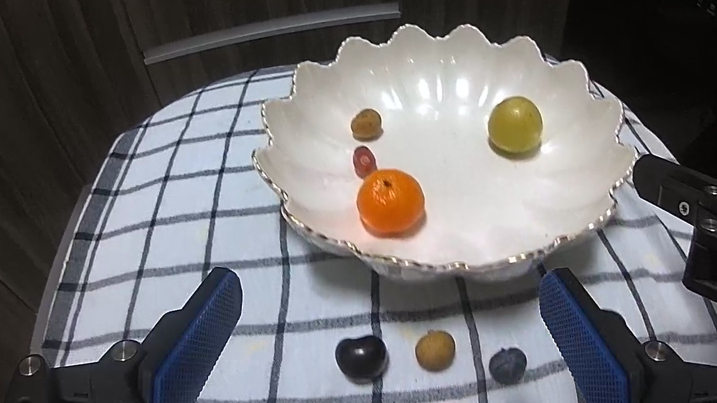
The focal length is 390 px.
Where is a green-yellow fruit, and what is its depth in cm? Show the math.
Pixel: (515, 125)
Opposite edges: (515, 96), (515, 158)
Span in the image = 158 − 96 = 62 px
Actual span ≈ 5.2 cm
Distance from the camera = focal length × actual span / span in the image = 390 × 5.2 / 62 = 32.7 cm
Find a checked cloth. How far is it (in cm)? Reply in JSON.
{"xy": [294, 289], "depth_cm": 24.7}
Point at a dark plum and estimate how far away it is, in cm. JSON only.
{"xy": [360, 357], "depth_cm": 19.2}
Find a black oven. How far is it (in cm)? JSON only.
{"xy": [695, 19], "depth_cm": 43.4}
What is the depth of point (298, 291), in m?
0.247
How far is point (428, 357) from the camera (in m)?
0.195
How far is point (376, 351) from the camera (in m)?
0.195
